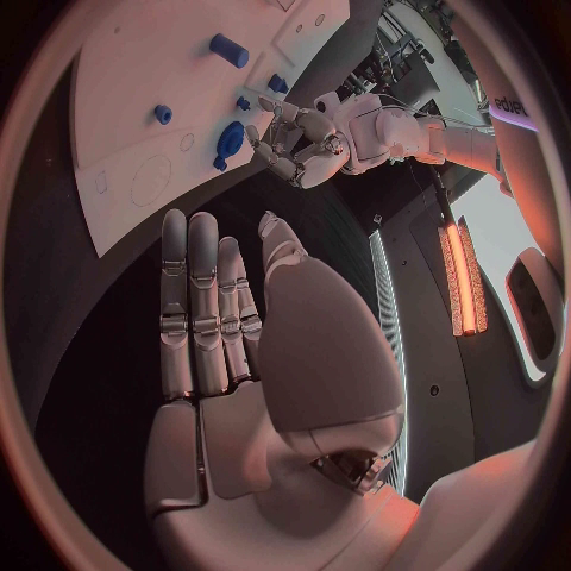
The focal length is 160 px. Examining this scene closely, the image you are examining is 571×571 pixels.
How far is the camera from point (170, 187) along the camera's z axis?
7.64 inches

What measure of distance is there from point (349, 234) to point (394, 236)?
1.02m

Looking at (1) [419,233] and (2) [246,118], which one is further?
(1) [419,233]

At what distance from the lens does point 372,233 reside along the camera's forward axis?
2913 mm

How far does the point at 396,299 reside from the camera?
1870mm

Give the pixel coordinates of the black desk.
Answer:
(85,391)

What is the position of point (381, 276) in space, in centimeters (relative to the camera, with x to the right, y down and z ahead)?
(161.7, -10.6, 228.8)

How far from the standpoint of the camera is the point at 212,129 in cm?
18.4

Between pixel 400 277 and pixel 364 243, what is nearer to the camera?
pixel 400 277

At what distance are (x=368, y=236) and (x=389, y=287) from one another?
126.1 cm

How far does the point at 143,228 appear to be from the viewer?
0.667 feet

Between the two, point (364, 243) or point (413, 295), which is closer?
point (413, 295)

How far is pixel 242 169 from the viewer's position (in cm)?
41.5

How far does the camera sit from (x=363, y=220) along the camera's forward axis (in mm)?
2872

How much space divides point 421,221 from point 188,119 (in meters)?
2.98

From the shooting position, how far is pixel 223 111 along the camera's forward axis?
0.17m

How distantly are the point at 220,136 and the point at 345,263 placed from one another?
1.77m

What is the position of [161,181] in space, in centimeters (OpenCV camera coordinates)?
(-16.6, -11.5, 16.7)
